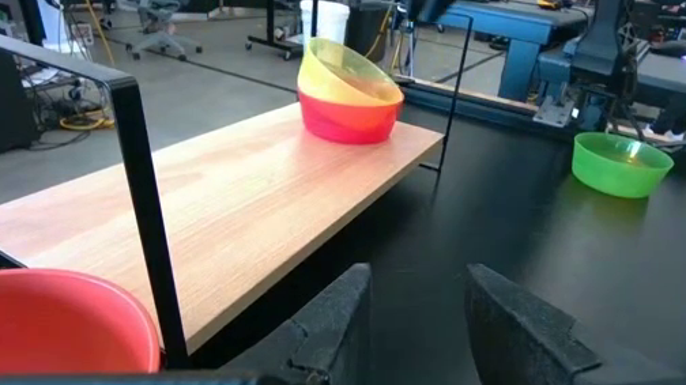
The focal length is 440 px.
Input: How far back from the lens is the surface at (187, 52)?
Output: The depth is 13.1 feet.
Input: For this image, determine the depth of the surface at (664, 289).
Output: Roughly 1.2 feet.
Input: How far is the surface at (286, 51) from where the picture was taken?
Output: Approximately 14.2 feet.
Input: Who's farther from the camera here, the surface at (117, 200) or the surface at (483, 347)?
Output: Looks like the surface at (117, 200).
